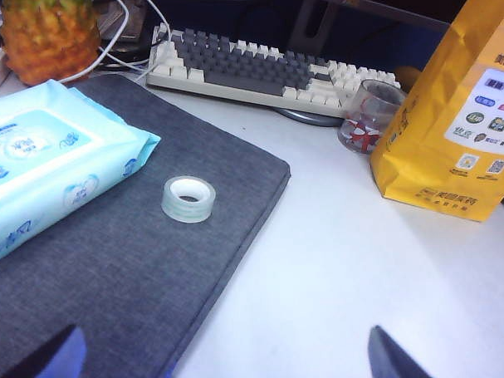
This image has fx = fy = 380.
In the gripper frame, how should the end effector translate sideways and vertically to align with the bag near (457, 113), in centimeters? right by 21.6cm; down by 5.5cm
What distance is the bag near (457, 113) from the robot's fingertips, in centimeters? 39.4cm
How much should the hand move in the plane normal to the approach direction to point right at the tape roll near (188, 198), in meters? left by 0.060m; down by 0.106m
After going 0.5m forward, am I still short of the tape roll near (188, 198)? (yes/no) no
